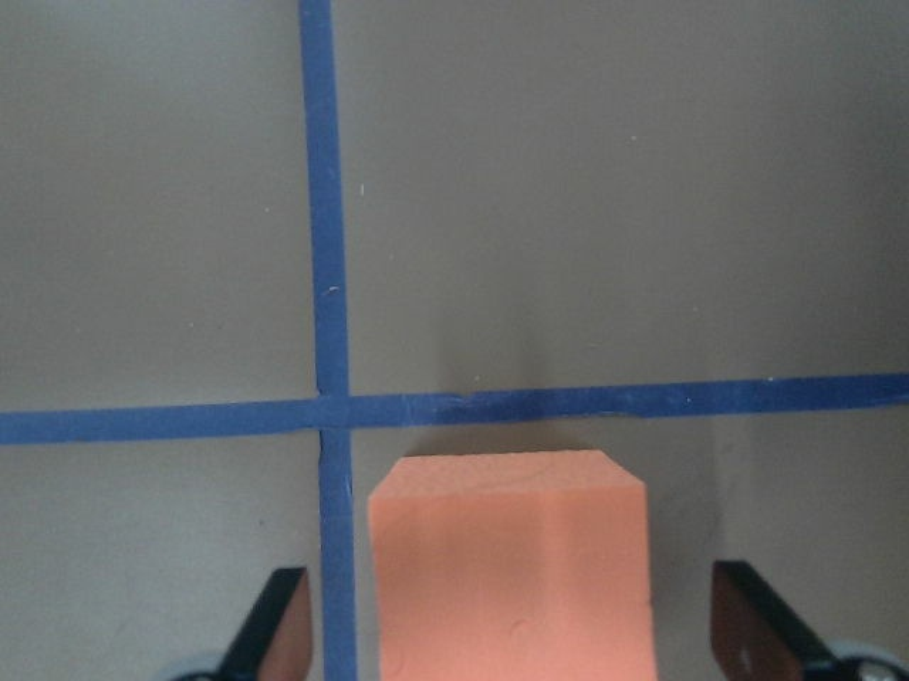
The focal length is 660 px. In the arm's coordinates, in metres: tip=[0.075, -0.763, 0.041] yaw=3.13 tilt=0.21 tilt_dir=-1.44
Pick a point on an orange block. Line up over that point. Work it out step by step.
Orange block: at (513, 575)
Where the gripper would land: (506, 580)
Offset right in the image ≈ 0.001 m
Offset up in the image ≈ 0.007 m
Image right, in the arm's axes = (cos(yaw), sin(yaw)) = (cos(3.13), sin(3.13)) = (-1.000, 0.012)
Image up, in the arm's axes = (-sin(yaw), cos(yaw)) = (-0.012, -1.000)
Move = offset right * image right + offset up * image up = 0.001 * (-1.000, 0.012) + 0.007 * (-0.012, -1.000) = (-0.001, -0.007) m
Goal = tip + move = (0.075, -0.763) + (-0.001, -0.007) = (0.074, -0.770) m
Distance to move = sqrt((-0.001)^2 + (-0.007)^2) = 0.007 m
Lined up before moving (within 0.02 m)? 0.007 < 0.02, so yes
